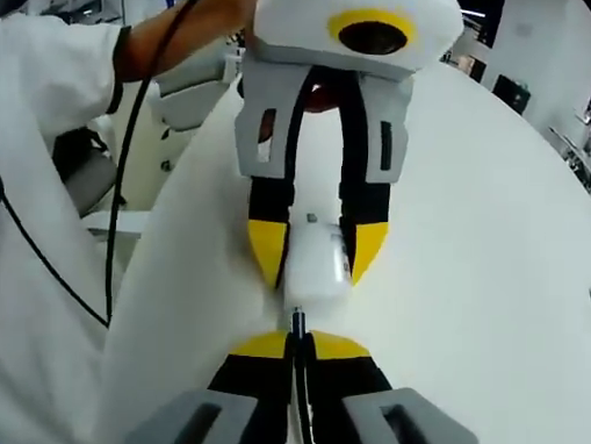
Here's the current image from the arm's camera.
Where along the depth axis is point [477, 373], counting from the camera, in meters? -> 0.114 meters
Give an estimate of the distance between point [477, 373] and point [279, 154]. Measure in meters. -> 0.199 meters
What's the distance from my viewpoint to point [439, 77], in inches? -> 29.7 inches
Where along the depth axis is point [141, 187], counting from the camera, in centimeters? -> 110.6 centimeters
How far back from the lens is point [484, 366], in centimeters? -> 11.7 centimeters
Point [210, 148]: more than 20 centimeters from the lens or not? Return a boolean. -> True
